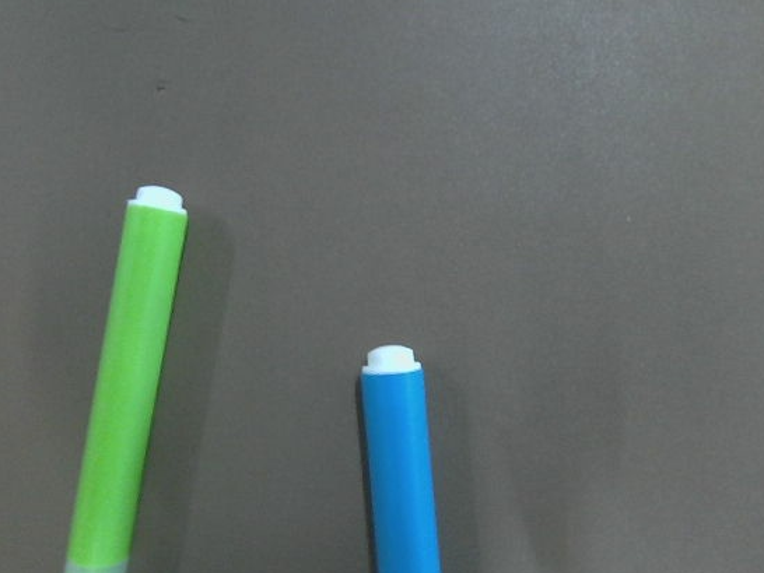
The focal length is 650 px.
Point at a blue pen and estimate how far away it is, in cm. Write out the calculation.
Position in the image: (400, 480)
Edge pixels: (369, 478), (431, 473)
Size in pixels = √((431 − 369)² + (478 − 473)²) = 62 px
True size ≈ 1.6 cm
Distance = focal length × true size / size in pixels = 650 × 1.6 / 62 = 16.8 cm
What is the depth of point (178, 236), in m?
0.169
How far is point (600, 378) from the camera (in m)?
0.170
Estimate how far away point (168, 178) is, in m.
0.179
